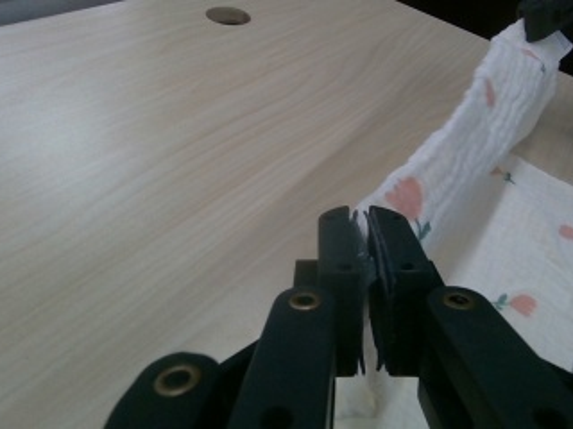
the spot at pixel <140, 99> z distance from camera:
32 centimeters
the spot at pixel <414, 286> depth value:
7 centimeters
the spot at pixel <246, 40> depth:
41 centimeters
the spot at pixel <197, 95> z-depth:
33 centimeters
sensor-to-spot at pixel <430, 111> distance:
36 centimeters
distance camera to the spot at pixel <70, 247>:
22 centimeters
